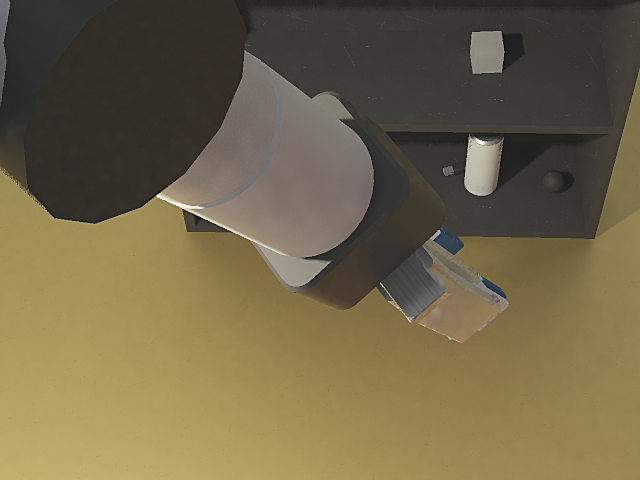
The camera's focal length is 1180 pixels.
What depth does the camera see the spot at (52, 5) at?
23.7cm.
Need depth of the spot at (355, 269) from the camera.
40.0cm.
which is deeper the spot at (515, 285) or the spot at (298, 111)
The spot at (515, 285).
